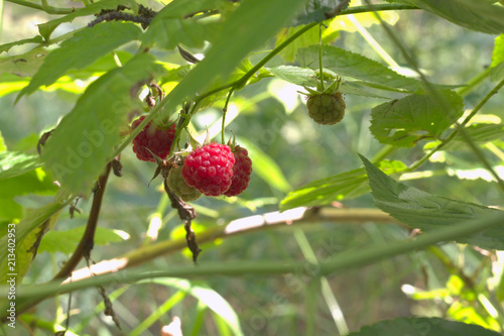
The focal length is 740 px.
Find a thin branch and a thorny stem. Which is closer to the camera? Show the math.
Thin branch: at (235, 229), depth ≈ 38.6 cm
Thorny stem: at (89, 228), depth ≈ 30.1 cm
Compare the depths: 30.1 < 38.6
Answer: thorny stem
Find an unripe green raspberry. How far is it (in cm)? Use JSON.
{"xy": [327, 108], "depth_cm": 27.8}
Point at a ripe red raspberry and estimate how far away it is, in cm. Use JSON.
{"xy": [210, 169], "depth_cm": 26.6}
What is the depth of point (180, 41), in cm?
22.2
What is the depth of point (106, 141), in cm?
21.5
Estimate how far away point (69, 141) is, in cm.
21.5
